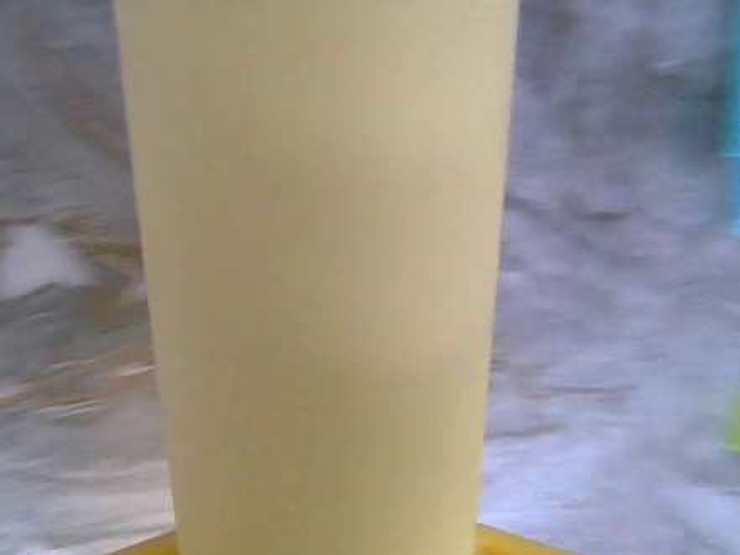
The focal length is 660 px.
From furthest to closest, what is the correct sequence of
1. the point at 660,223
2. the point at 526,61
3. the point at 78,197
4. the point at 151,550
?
the point at 660,223
the point at 526,61
the point at 78,197
the point at 151,550

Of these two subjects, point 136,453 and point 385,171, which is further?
point 136,453

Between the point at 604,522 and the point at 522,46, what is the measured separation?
20.9 centimetres

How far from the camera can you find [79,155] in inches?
6.33

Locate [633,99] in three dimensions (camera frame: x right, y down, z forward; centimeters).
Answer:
(10.6, -7.1, 27.7)

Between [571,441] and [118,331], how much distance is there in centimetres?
19.5

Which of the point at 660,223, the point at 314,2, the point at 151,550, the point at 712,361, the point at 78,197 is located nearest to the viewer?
the point at 314,2

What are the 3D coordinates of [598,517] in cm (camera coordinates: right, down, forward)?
(10.2, 10.8, 29.8)

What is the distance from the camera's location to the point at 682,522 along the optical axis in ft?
1.107

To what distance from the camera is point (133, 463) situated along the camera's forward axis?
0.176 metres

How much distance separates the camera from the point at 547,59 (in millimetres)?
247

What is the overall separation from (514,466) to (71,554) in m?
0.167

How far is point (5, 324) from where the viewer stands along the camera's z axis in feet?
0.508

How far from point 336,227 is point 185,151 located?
13 mm

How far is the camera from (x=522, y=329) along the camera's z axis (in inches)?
10.10

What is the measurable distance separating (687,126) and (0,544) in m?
0.302

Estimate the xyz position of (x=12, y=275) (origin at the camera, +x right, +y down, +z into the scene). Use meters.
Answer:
(-0.088, -0.001, 0.155)

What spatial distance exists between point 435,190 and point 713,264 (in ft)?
1.030

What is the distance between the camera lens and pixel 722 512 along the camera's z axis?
35.8cm

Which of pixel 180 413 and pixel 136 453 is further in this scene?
pixel 136 453

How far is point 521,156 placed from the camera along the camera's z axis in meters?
0.245

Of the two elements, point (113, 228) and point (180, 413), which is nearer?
point (180, 413)

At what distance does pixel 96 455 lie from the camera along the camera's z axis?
170 mm
